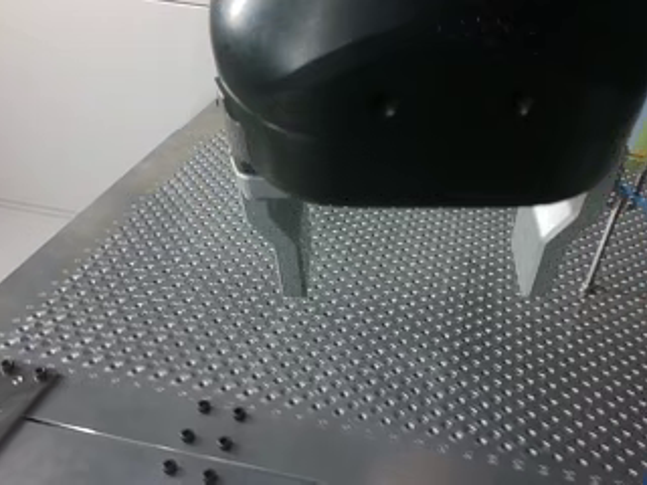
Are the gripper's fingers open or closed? Open
Compare the spot at [518, 350] with the spot at [631, 140]: which one is closer to the camera? the spot at [518, 350]
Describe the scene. A dark, rounded gripper with two metallic fingers hangs over a grey metal surface covered in rows of small holes. Several dark bolts sit along the near edge, and a thin rod stands at the right. A plain white area is visible at the upper left.
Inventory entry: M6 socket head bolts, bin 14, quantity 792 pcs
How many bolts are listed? 792 pcs
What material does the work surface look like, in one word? Metal
